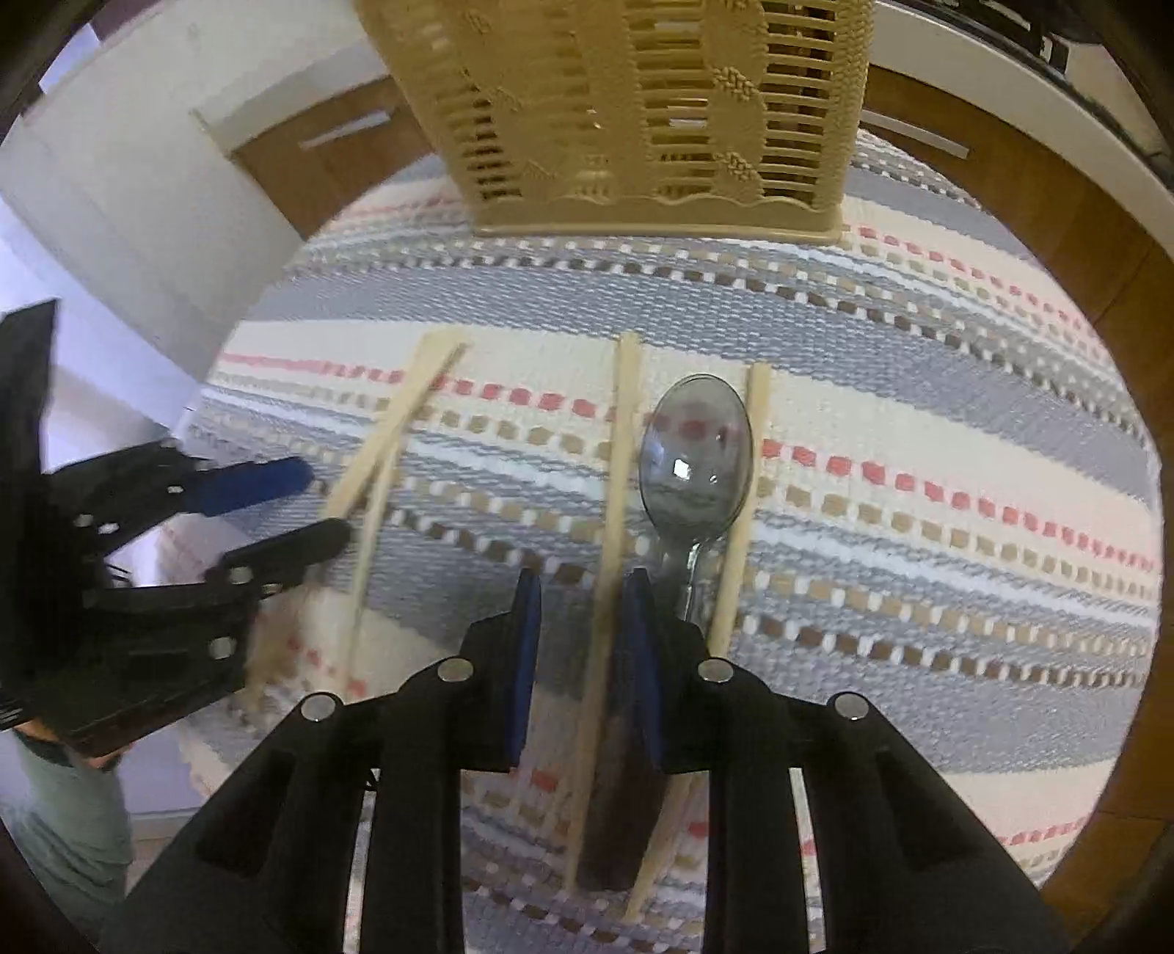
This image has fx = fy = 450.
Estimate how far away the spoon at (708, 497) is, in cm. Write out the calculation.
Physical size ~ 3.1 cm
Edges: (642, 497), (745, 497)
Size in pixels = 745 - 642 = 103 px
Distance = focal length * physical size / size in pixels = 450 * 3.1 / 103 = 13.5 cm
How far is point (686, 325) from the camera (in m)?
0.162
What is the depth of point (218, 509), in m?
0.142
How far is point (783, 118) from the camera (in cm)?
11.2
